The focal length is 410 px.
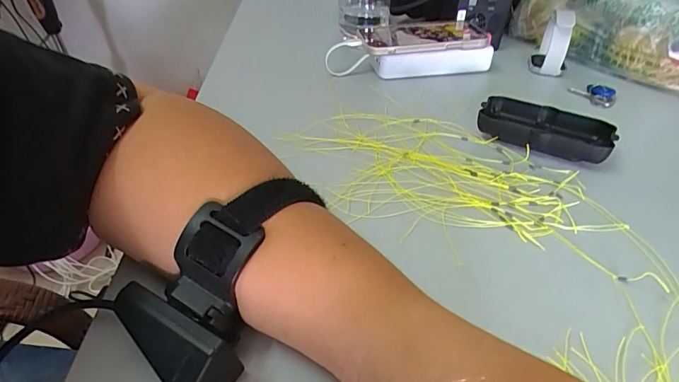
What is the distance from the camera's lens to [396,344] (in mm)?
143

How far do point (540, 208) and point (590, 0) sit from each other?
0.323 meters

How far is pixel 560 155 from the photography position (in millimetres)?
357

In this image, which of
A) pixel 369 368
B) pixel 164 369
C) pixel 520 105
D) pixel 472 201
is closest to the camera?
pixel 369 368

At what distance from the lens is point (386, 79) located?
480 mm

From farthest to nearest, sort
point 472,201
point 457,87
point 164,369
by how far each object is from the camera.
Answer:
point 457,87 → point 472,201 → point 164,369

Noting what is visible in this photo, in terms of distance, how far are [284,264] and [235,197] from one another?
0.153 feet

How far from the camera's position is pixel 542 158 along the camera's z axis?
1.174ft

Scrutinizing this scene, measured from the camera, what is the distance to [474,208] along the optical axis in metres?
0.307

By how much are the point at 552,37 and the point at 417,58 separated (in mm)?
154

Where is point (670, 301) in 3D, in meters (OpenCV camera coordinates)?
(0.198, 0.066, 0.244)

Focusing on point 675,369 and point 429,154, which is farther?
point 429,154

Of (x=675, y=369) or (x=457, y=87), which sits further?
(x=457, y=87)

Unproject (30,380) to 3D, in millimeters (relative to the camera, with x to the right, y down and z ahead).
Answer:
(-274, 168, 363)

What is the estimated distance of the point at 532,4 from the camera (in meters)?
0.541

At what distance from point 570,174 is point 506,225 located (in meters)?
0.091

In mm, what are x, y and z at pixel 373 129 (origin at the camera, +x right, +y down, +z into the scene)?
(32, -58, 388)

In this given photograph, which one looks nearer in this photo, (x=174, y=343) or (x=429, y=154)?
(x=174, y=343)

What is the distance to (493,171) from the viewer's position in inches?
13.49

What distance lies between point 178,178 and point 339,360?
118 mm

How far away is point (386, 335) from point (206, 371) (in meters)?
0.088

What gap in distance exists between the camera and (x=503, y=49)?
55.1 cm

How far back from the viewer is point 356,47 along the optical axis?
48.9 centimetres
